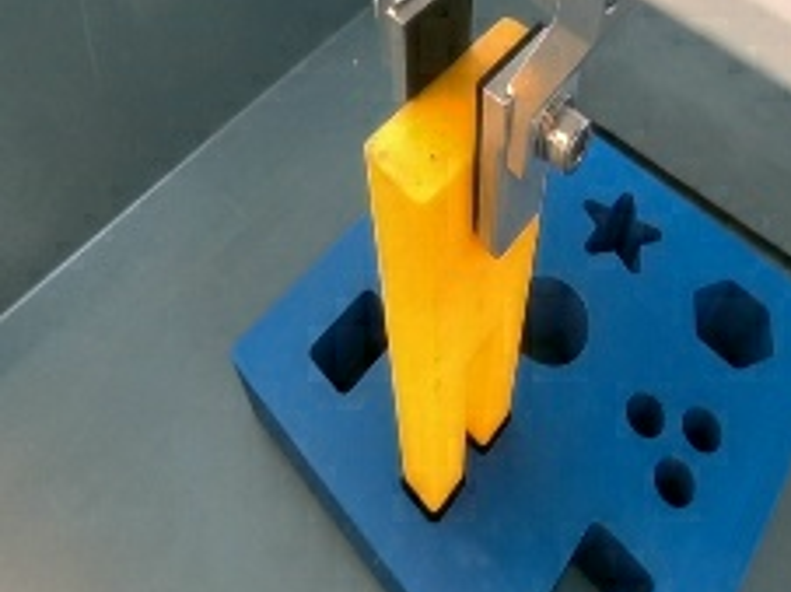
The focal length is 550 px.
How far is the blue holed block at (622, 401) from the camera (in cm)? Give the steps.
True span ≈ 24.4 cm
Opposite edges: (385, 580), (788, 277)
Span in the image = sqrt((788 - 385)^2 + (580 - 277)^2) = 504 px
Depth = focal length * true span / span in the image = 550 * 24.4 / 504 = 26.6 cm
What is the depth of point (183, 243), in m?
0.37
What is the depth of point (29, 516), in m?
0.29
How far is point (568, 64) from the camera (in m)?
0.10
